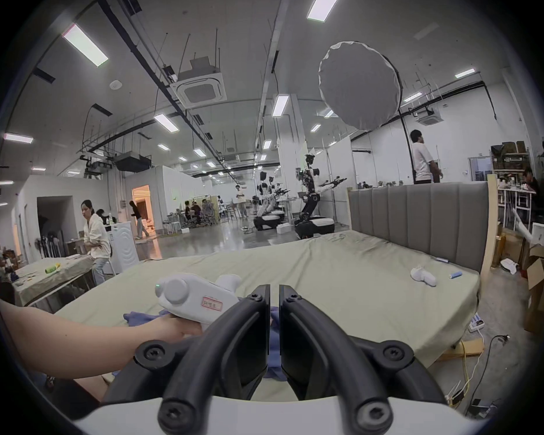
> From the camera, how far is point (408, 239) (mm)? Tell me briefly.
Along the camera's viewing axis, point (408, 239) is 710 millimetres out.
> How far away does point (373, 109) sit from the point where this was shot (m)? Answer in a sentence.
Relative to the camera, point (373, 109) sits at a depth of 0.987 metres.
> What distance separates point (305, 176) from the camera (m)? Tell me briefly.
The z-distance from the camera to point (305, 176) is 2.859 metres.
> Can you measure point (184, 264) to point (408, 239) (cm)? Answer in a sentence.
In the real scene, point (184, 264) and point (408, 239) are separated by 143.6 centimetres, point to point.
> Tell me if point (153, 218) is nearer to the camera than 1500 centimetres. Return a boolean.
True
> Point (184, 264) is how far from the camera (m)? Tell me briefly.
The camera sees point (184, 264) at a depth of 1.038 metres.
